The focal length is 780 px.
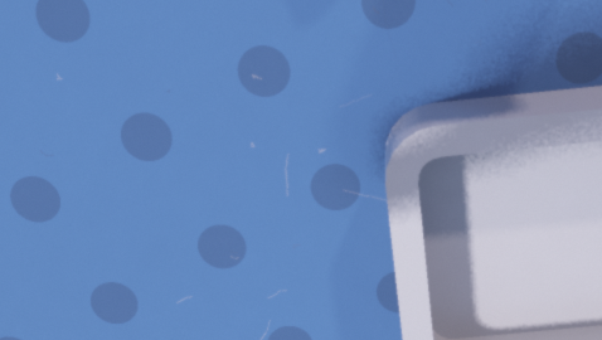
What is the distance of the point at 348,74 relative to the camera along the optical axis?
16.6 cm

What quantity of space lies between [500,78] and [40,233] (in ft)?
0.358

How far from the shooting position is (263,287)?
0.607ft

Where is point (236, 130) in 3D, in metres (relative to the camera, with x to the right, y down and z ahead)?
(-0.014, -0.009, 0.172)

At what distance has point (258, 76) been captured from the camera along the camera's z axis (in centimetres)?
16.8

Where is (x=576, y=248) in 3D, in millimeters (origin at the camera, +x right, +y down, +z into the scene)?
(62, 18, 171)

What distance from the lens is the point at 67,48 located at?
0.170 metres

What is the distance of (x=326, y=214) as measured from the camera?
17.7 cm

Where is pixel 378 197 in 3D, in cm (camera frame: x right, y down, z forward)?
(1.7, 0.6, 17.4)

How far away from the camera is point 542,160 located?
0.165 metres

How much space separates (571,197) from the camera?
0.547 ft

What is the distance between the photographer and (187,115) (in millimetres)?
172

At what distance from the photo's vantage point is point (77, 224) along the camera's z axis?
184mm
